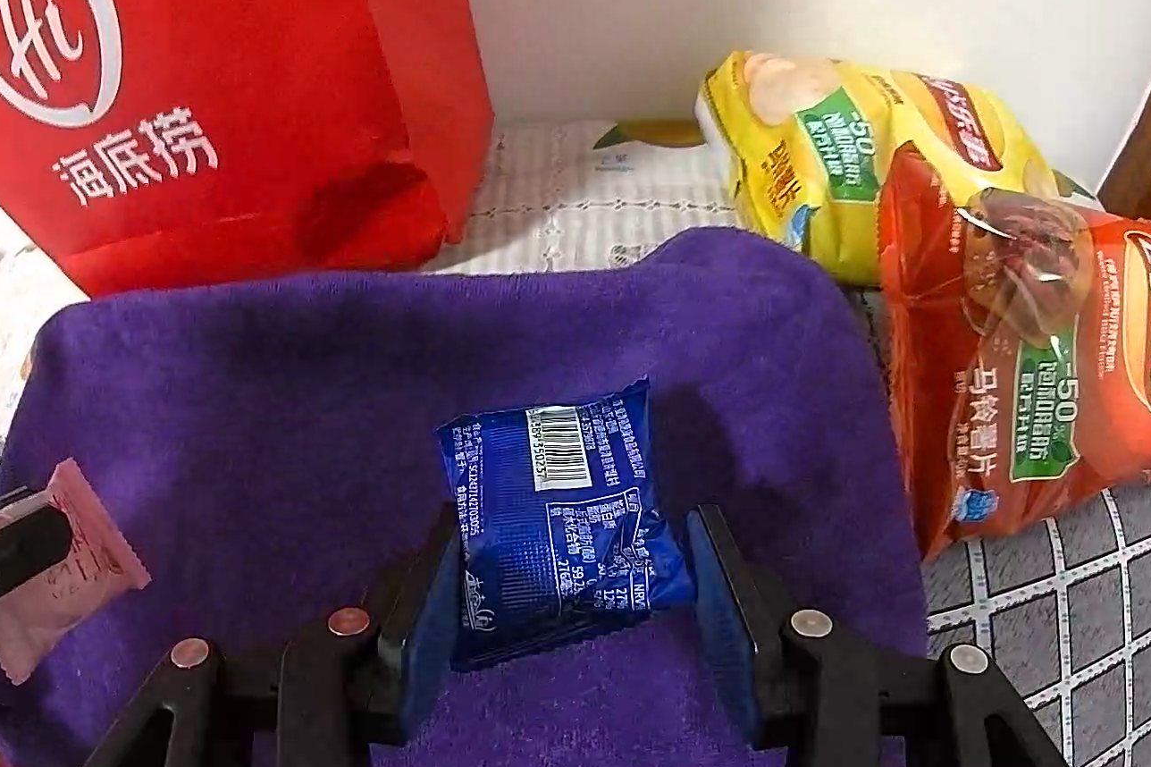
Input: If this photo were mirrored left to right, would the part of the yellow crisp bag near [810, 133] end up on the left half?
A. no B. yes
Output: B.
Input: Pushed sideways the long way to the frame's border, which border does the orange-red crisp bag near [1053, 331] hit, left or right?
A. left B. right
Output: A.
